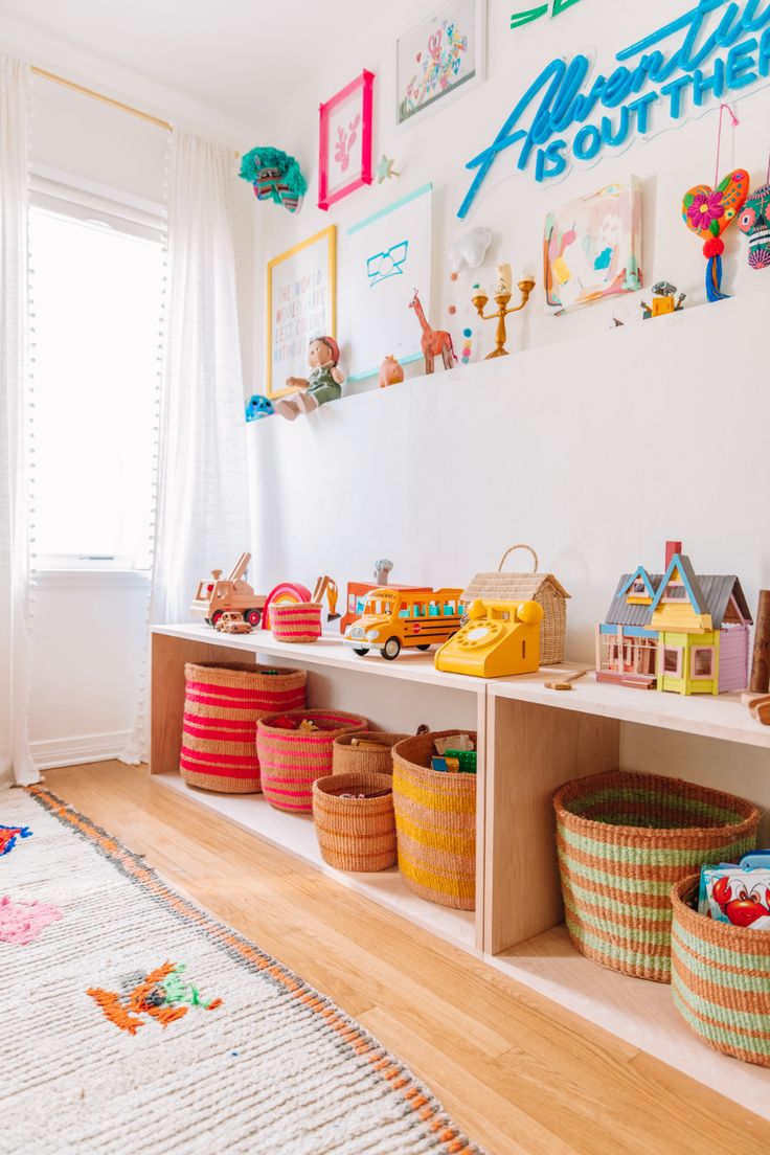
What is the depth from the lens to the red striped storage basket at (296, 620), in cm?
197.8
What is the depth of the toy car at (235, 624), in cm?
218.8
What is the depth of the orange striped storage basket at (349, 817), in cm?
164.1
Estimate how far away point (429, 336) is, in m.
2.051
